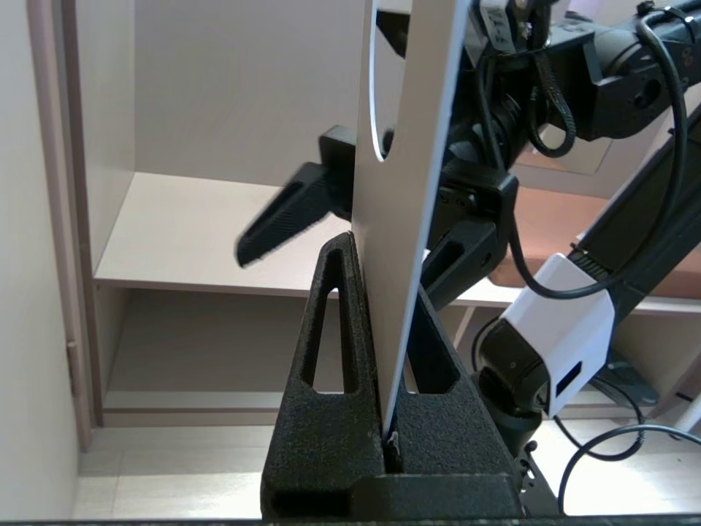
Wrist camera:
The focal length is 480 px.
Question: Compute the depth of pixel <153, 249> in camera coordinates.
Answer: 36.1 in

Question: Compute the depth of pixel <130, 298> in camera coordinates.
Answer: 49.6 in

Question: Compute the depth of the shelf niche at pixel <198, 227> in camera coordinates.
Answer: 40.2 in

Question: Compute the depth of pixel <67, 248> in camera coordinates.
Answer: 26.2 in

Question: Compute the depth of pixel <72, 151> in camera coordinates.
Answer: 24.8 in

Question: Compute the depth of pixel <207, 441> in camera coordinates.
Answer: 40.5 in

